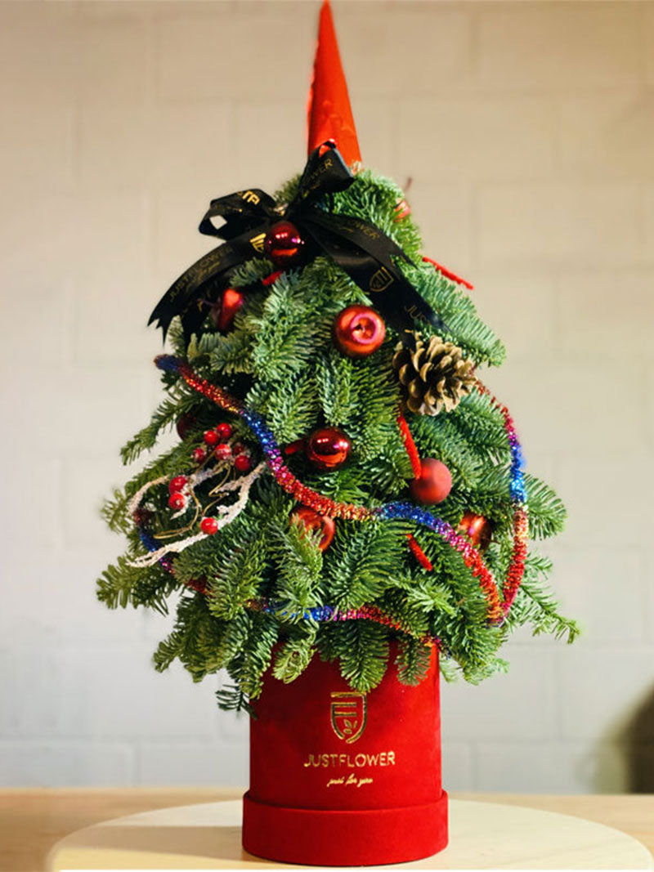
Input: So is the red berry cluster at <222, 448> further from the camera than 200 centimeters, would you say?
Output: No
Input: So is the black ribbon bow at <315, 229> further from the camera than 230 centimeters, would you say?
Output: No
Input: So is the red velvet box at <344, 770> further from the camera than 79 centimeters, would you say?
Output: Yes
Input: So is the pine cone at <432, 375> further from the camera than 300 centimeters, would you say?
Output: No
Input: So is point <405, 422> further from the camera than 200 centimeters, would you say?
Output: No
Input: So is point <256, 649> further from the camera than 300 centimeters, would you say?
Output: No
